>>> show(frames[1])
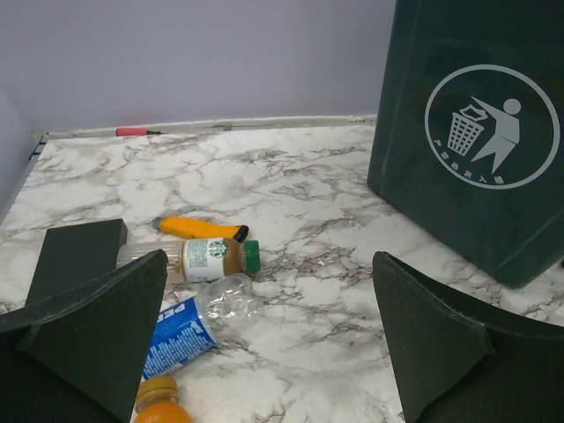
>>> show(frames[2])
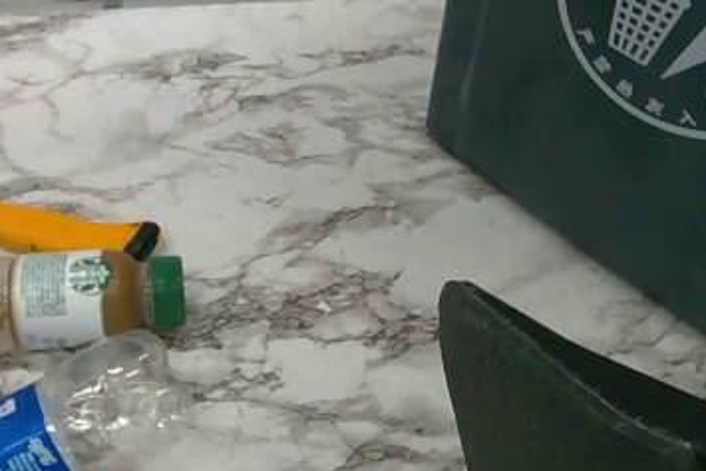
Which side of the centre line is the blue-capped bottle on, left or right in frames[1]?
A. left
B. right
A. left
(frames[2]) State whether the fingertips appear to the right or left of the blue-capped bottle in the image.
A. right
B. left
A. right
